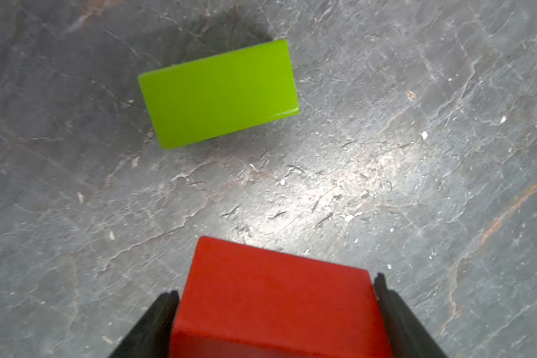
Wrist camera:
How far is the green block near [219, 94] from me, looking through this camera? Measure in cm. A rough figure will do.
Roughly 11 centimeters from the viewpoint.

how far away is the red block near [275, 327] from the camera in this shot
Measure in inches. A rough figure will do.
Looks like 3 inches.

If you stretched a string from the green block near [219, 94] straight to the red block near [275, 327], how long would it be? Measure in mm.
Somewhere around 80 millimeters.

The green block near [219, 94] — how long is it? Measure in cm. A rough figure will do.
Around 6 centimeters long.

